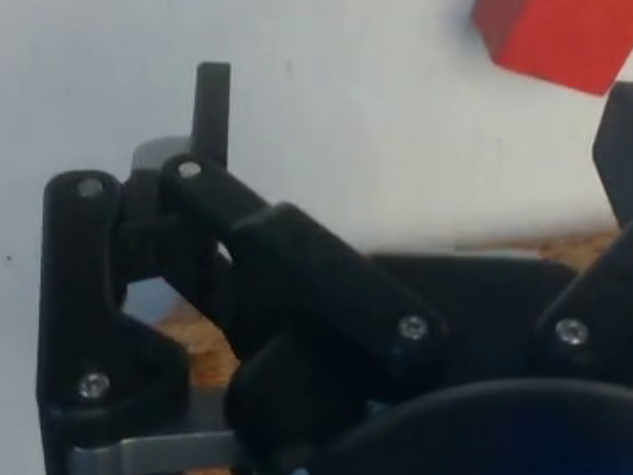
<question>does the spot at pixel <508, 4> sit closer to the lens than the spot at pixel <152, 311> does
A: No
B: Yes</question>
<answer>B</answer>
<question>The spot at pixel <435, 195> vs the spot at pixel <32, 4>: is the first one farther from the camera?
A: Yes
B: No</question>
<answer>A</answer>
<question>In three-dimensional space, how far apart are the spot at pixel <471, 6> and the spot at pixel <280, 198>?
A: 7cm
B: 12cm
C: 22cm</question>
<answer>B</answer>
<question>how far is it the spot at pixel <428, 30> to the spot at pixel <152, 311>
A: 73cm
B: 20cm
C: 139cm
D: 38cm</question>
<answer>B</answer>
